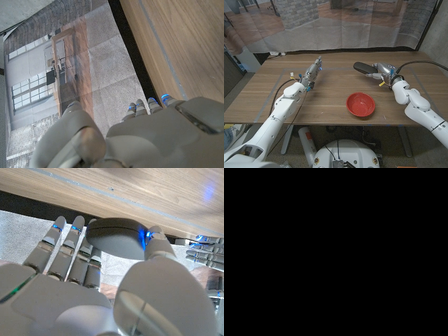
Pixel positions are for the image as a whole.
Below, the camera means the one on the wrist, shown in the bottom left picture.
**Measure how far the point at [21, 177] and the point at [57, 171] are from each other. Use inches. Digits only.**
4.9

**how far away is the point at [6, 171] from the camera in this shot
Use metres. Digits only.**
0.258

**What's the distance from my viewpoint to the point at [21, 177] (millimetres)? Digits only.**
278

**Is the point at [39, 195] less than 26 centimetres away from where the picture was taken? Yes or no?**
no

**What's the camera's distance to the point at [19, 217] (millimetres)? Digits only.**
384

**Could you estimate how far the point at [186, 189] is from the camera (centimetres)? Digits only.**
26.8

